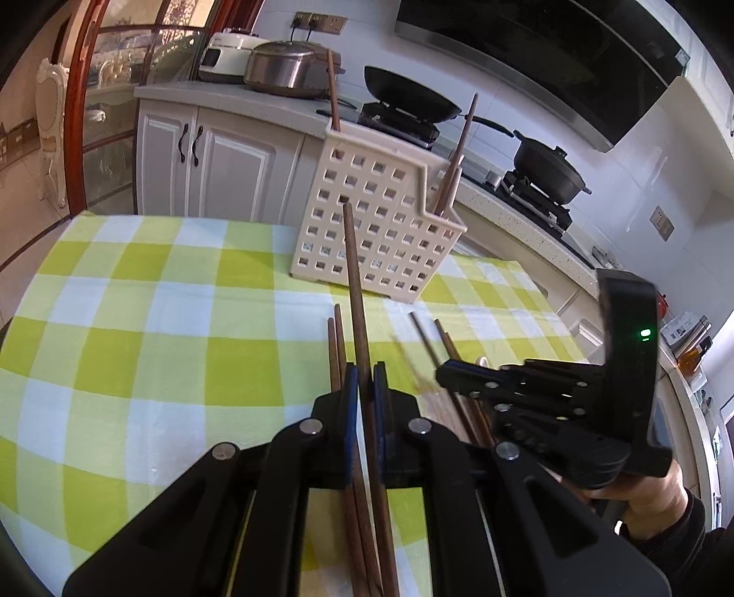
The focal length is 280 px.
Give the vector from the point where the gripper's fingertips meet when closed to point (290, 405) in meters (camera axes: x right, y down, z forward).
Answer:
(-0.053, 0.037, 0.053)

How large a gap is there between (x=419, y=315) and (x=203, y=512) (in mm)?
282

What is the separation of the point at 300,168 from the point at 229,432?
0.606 metres

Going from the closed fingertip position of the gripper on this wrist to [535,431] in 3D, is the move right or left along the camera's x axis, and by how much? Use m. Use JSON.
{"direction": "right", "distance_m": 0.084}

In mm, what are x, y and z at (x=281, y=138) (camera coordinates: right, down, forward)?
(-198, -386, 566)

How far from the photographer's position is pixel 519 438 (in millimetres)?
113

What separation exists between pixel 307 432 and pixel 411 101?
0.770 metres

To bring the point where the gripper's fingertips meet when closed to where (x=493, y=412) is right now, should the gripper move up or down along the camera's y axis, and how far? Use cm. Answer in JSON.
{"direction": "down", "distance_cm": 2.7}

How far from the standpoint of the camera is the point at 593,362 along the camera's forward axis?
627 millimetres

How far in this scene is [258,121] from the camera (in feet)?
1.793

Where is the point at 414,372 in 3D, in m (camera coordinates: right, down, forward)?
(0.043, 0.062, 0.246)

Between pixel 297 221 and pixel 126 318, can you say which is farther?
pixel 297 221

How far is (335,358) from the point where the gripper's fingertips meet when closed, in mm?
98

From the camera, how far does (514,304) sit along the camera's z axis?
418mm

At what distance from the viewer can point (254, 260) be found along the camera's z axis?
0.272m

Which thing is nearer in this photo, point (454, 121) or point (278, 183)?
point (278, 183)

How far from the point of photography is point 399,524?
14.4 centimetres

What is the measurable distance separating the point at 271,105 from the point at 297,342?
1.893 ft

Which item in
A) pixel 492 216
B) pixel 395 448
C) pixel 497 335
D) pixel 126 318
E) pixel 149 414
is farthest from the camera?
pixel 492 216

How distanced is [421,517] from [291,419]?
0.116 metres

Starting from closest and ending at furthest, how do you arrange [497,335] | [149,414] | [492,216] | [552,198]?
1. [149,414]
2. [497,335]
3. [492,216]
4. [552,198]

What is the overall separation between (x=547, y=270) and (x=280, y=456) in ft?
2.148

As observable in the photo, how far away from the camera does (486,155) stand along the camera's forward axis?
36.43 inches

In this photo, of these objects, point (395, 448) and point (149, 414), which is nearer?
point (395, 448)

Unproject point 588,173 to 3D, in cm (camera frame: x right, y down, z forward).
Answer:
(90.3, -52.3, 79.1)

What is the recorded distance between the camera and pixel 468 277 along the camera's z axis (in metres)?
0.416

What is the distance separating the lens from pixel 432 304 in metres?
0.330
